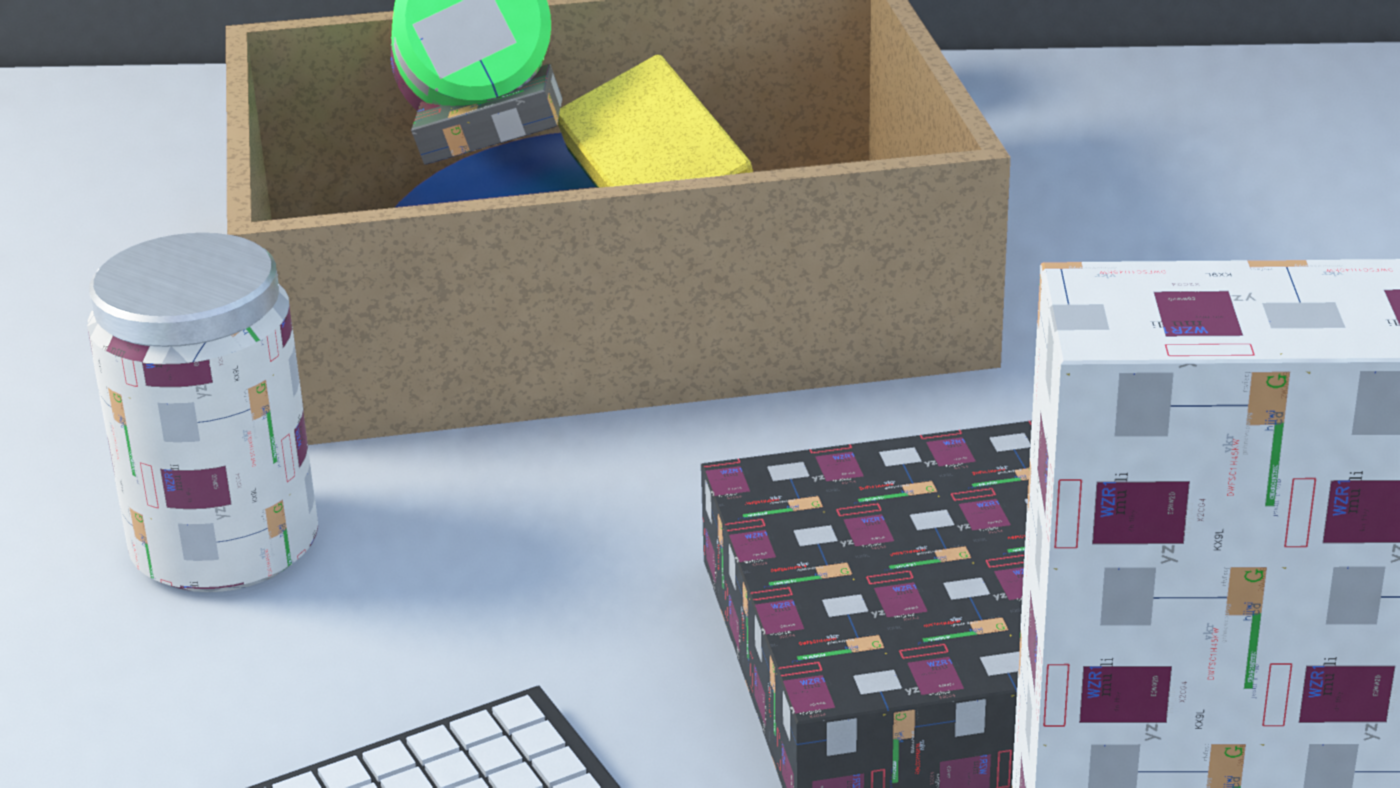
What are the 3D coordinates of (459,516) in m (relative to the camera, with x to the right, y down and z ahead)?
(-0.114, 0.058, 1.130)

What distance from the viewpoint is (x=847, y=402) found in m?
1.209

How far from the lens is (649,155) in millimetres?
1240

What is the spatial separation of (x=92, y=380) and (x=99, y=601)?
0.201 metres

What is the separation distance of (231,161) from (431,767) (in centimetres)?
38.0

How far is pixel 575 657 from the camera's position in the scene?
3.394 ft

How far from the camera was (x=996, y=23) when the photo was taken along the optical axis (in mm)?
1585

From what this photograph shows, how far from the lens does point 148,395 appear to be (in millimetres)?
1024

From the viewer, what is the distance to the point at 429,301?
115.8 cm

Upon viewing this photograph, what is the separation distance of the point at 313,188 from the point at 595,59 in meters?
0.180

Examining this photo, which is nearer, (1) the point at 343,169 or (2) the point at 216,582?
(2) the point at 216,582

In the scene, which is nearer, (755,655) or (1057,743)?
(1057,743)

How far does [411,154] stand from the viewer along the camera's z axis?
4.554 ft

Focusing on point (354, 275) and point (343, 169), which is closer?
point (354, 275)

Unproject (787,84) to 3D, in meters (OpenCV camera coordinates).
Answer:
(0.051, -0.182, 1.406)

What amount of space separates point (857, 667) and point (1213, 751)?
23.2 centimetres

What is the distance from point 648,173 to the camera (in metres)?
1.232

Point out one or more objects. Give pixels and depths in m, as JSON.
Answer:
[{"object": "jar", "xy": [203, 410], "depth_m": 1.027}, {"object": "box", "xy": [487, 119], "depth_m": 1.246}]
